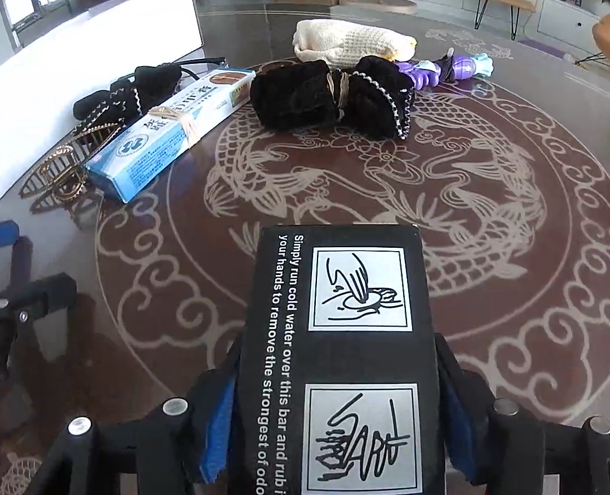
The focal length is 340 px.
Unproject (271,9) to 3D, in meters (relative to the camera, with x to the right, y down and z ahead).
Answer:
(-0.066, -0.402, 0.477)

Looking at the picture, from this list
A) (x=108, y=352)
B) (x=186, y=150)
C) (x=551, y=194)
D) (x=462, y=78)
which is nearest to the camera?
(x=108, y=352)

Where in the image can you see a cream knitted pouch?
[351, 43]

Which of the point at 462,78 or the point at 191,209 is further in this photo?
the point at 462,78

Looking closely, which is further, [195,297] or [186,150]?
[186,150]

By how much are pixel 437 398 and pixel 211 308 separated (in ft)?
0.33

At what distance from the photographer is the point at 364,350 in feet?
0.30

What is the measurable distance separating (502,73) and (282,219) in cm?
28.0

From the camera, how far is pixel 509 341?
0.12m

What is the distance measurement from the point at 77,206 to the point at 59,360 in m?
0.12

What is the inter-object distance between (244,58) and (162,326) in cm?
29.7

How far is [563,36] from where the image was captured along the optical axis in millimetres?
1549

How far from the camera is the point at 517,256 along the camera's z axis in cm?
14.1

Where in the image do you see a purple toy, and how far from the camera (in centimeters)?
(443,68), 23.6 centimeters

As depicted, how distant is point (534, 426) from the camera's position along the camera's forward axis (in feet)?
0.19

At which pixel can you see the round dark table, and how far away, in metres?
(582, 226), 0.147 metres

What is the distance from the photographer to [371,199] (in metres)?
0.17

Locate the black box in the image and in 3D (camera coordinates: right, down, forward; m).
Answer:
(337,371), at (0.009, 0.034, 0.090)

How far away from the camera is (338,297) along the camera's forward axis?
0.341 ft

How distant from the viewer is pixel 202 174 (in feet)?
0.66

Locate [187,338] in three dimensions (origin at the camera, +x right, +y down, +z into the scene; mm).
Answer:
(-50, 38, 136)
